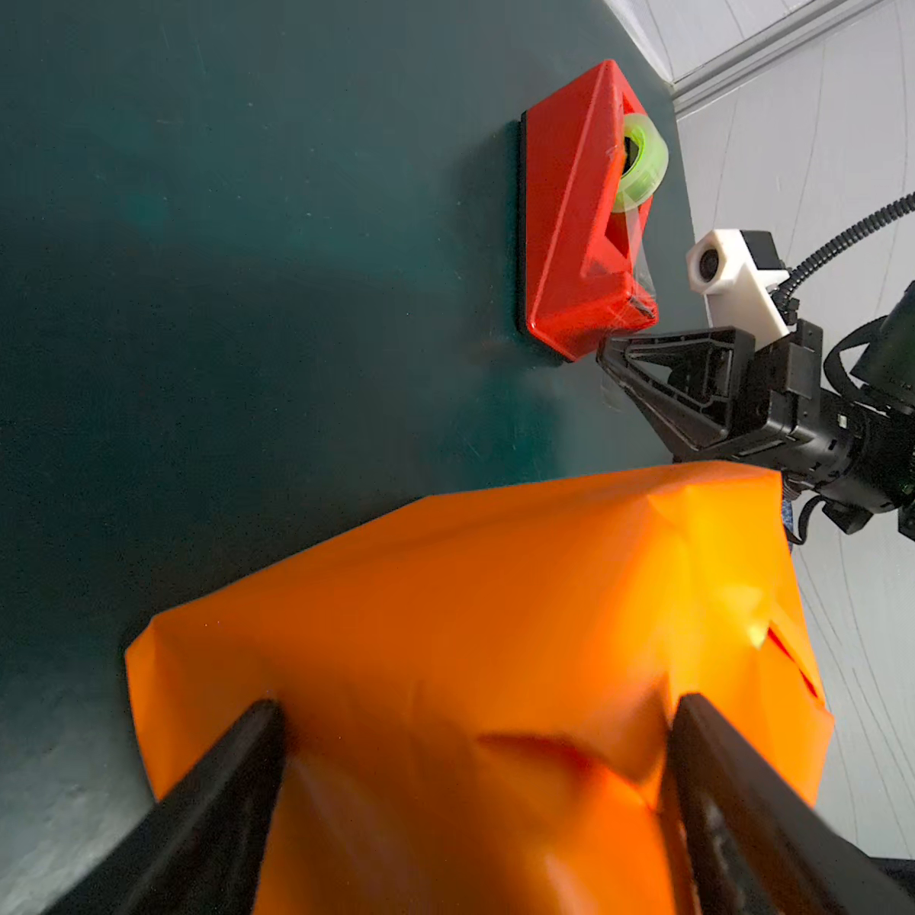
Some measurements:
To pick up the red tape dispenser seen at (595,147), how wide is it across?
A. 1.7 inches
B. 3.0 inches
B
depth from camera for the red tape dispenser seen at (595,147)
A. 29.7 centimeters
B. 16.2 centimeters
A
